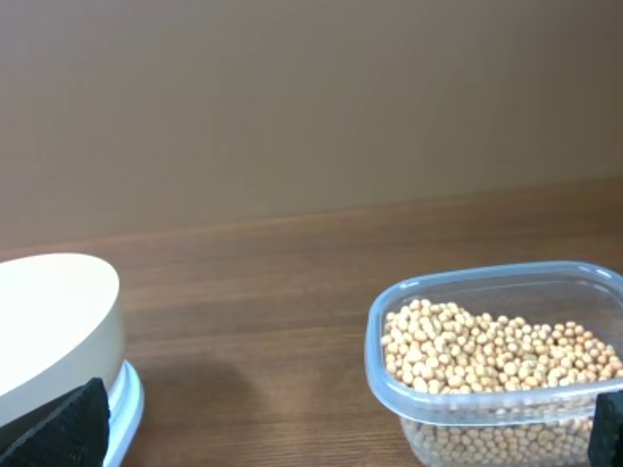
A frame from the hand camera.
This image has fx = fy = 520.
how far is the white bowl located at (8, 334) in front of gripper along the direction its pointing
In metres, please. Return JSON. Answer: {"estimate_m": 0.229}
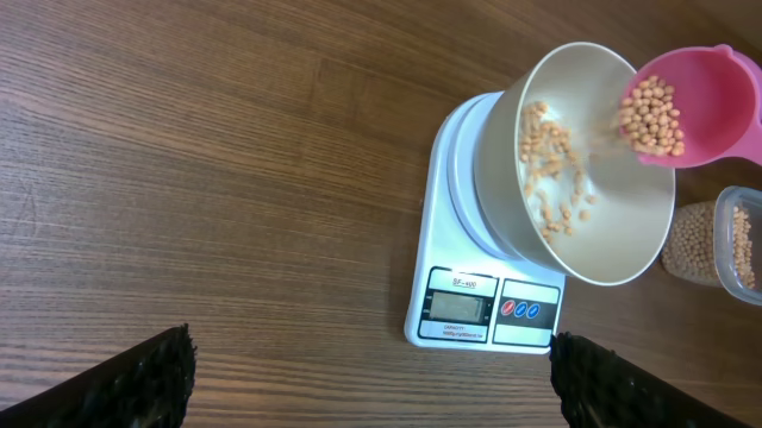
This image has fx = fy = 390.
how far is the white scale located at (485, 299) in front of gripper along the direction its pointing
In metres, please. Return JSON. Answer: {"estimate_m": 0.180}
